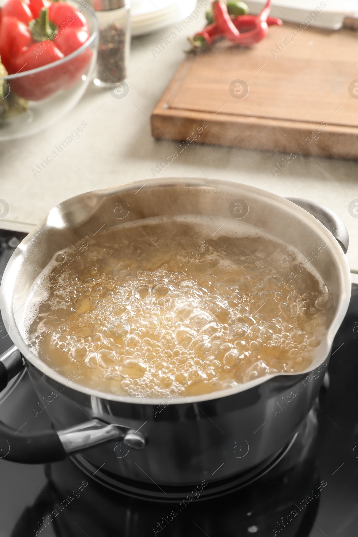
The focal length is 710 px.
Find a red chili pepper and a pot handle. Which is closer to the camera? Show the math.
Red chili pepper: at (237, 23), depth ≈ 75.4 cm
Pot handle: at (326, 219), depth ≈ 48.7 cm
Comparison: 48.7 < 75.4
Answer: pot handle
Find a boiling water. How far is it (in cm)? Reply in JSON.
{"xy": [177, 309], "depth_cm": 47.6}
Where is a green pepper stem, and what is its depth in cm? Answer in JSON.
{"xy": [42, 27], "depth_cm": 65.6}
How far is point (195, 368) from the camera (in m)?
0.432
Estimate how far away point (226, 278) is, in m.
0.499
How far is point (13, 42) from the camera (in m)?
0.641
